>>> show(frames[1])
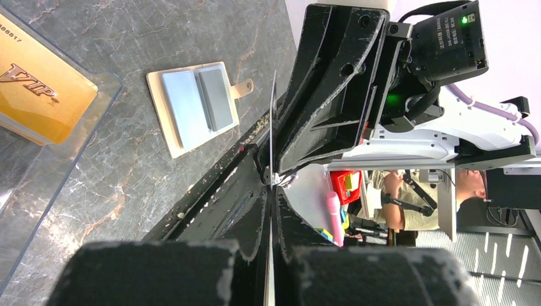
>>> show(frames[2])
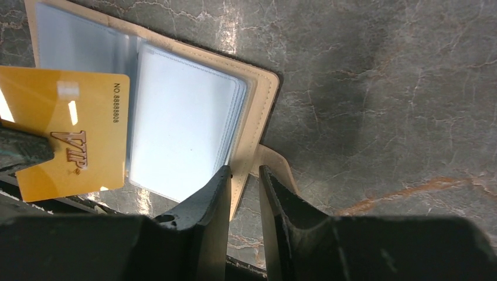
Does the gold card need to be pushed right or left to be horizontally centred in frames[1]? Right
